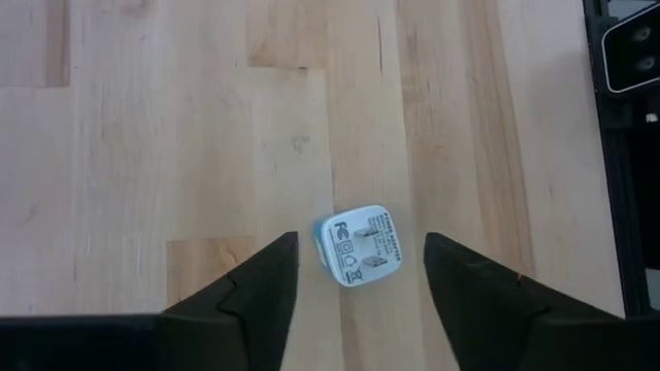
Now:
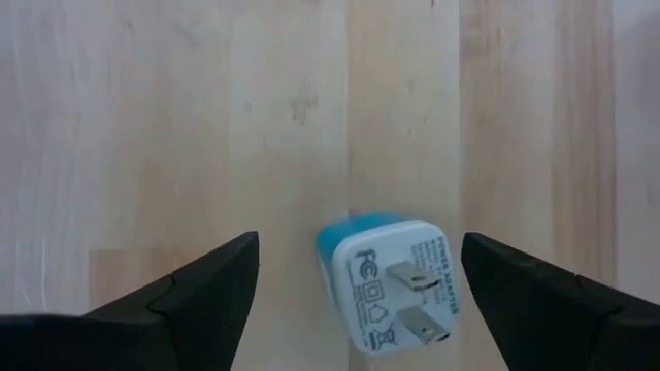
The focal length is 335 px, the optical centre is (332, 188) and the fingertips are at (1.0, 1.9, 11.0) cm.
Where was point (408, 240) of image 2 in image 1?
[366, 215]
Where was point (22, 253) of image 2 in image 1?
[126, 245]
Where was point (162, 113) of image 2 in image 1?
[210, 152]
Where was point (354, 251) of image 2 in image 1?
[333, 223]
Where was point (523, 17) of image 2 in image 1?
[444, 73]
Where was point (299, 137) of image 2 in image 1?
[298, 161]
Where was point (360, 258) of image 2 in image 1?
[337, 227]
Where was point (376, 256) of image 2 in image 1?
[347, 225]
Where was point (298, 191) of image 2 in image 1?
[299, 195]
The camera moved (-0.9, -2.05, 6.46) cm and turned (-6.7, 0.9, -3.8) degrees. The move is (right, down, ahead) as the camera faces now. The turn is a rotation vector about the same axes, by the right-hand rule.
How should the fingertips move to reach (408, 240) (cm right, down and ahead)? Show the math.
Match in image 1: (366, 215)
Lens distortion: small
Corrected for the turn = (366, 215) rotated by (6.7, -0.9, 3.8) degrees = (360, 178)
Shift in y = 178 - 240 = -62 px
Pixels from centre = 178 - 188 = -10 px
Depth = (focal length · move down - pixels from centre · move ahead) / shift = (335 · (-2.05) - (-10) · 6.46) / (-62) = (-686.75 - (-64.6)) / (-62) = -622.15 / (-62) = 10.0 cm
Right of the camera = (x - centre x) · depth / focal length = (408 - 332) · 10.0 / 335 = 2.3 cm
Down from the camera = (y - centre y) · depth / focal length = (240 - 188) · 10.0 / 335 = 1.6 cm
Offset = (right, down, depth) - fingertips = (2.3, 1.6, 10.0) - (1.0, 1.9, 11.0) = (1.3, -0.3, -1.0) cm
Is that point where the fingertips would close? yes
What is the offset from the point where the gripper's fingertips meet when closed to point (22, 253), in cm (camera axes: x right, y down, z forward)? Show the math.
Match in image 1: (126, 245)
Lens distortion: small
Corrected for the turn = (126, 245) rotated by (6.7, -0.9, 3.8) degrees = (119, 192)
Shift in x = 119 - 22 = 97 px
Pixels from centre = 119 - 332 = -213 px
Depth = (focal length · move right - pixels from centre · move ahead) / shift = (335 · (-0.9) - (-213) · 6.46) / 97 = (-301.5 - (-1375.98)) / 97 = 1074.48 / 97 = 11.1 cm
Right of the camera = (x - centre x) · depth / focal length = (22 - 332) · 11.1 / 335 = -10.3 cm
Down from the camera = (y - centre y) · depth / focal length = (253 - 188) · 11.1 / 335 = 2.2 cm
Offset = (right, down, depth) - fingertips = (-10.3, 2.2, 11.1) - (1.0, 1.9, 11.0) = (-11.3, 0.3, 0.1) cm
Is that point where the fingertips would close? no
